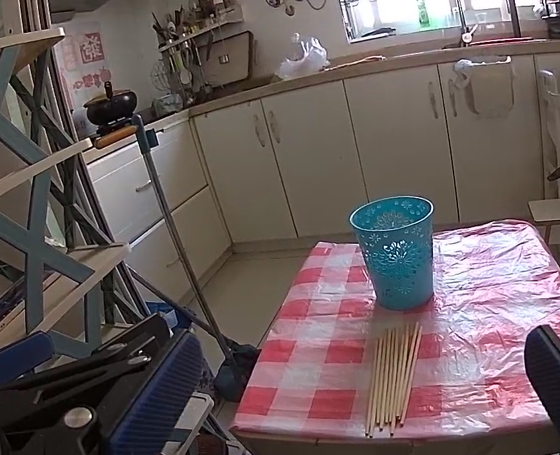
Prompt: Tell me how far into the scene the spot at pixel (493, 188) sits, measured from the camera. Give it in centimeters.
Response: approximately 141.3 centimeters

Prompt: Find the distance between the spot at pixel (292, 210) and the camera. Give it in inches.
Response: approximately 71.9 inches

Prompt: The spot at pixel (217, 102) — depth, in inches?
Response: approximately 67.8 inches

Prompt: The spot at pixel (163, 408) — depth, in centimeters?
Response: approximately 9.5 centimeters

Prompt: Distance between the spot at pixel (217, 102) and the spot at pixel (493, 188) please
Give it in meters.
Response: approximately 1.249 meters

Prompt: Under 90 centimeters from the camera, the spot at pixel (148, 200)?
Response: no

